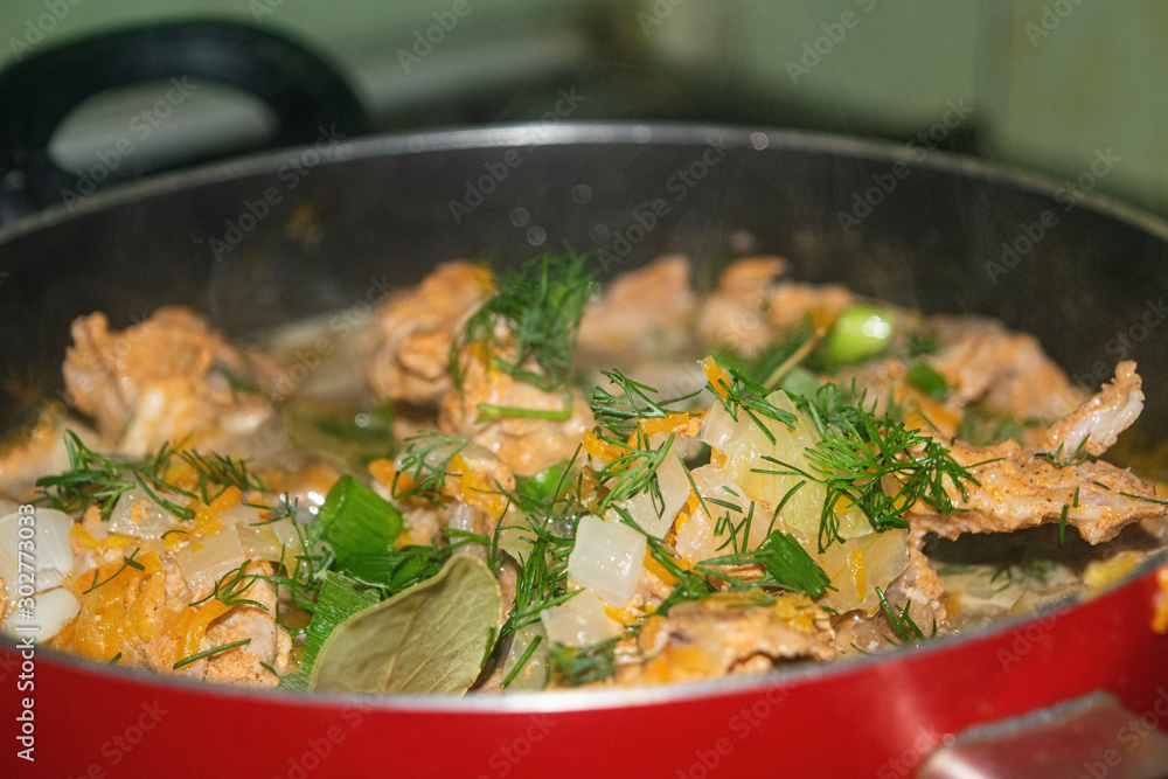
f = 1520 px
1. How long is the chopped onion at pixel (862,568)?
1 inch
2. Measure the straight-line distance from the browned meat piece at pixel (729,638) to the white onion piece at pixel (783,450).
2 inches
